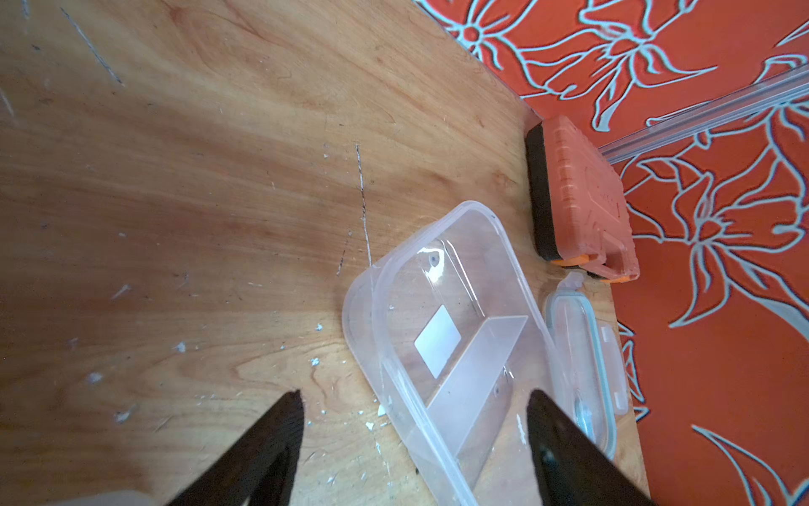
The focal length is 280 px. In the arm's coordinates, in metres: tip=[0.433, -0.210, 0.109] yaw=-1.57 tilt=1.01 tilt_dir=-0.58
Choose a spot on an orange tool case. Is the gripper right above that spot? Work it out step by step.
Orange tool case: pixel (582, 205)
Spot straight below the gripper: (304, 381)
Gap right in the picture ≈ 0.317 m
Gap up in the picture ≈ 0.177 m
Picture right, in the arm's axes = (cos(yaw), sin(yaw)) = (cos(-1.57), sin(-1.57)) = (0.001, -1.000)
Picture up, in the arm's axes = (-sin(yaw), cos(yaw)) = (1.000, 0.001)
Move = gap right × picture right + gap up × picture up = 0.317 × (0.001, -1.000) + 0.177 × (1.000, 0.001) = (0.177, -0.317) m
Goal = tip + move = (0.433, -0.210) + (0.177, -0.317) = (0.610, -0.527) m
Length of the move = √(0.177² + (-0.317)²) = 0.363 m
Lined up (within 0.02 m)? 0.363 ≥ 0.02, so no
